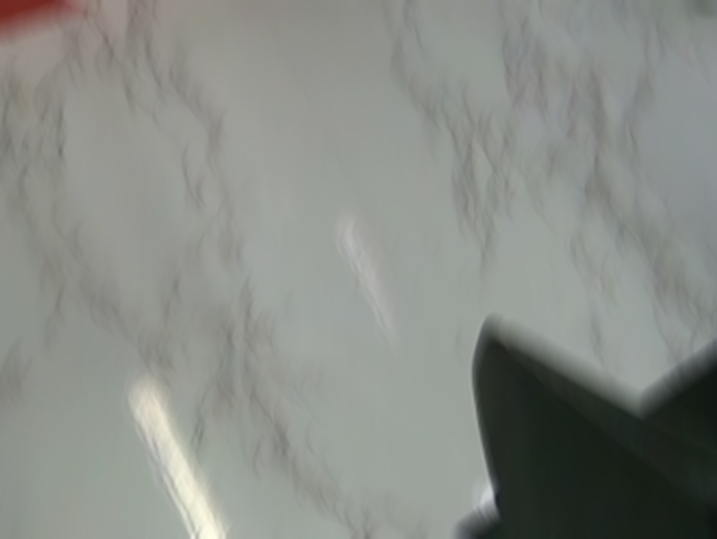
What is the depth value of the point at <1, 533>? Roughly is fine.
Approximately 13in

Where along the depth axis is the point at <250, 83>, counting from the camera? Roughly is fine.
Approximately 17in

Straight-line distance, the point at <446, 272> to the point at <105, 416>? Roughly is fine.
Approximately 8in

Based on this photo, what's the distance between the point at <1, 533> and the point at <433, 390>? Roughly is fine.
Approximately 8in

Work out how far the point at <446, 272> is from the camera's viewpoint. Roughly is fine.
Approximately 18in

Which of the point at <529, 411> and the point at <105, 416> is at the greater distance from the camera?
The point at <105, 416>

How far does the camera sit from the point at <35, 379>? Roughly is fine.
Approximately 13in

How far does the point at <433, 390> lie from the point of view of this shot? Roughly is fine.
Approximately 17in

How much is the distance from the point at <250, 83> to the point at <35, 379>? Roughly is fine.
Approximately 7in

